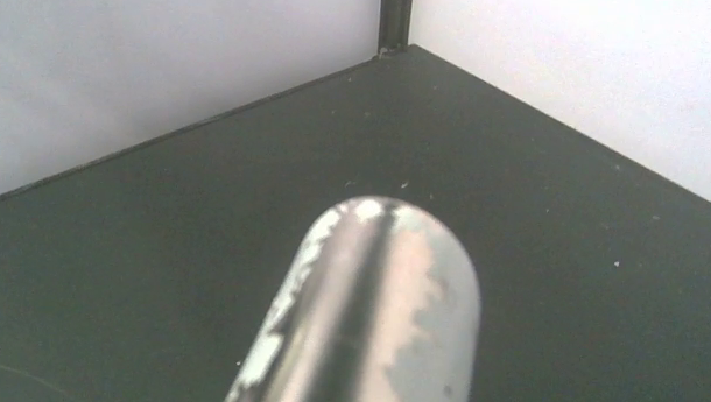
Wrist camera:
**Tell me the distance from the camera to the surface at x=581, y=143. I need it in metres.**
Close to 0.50 m.

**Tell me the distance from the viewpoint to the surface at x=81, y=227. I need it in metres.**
0.39 m or so.

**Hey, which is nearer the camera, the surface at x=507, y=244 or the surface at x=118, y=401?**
Looks like the surface at x=118, y=401.

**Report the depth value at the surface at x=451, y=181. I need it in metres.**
It's 0.45 m away.

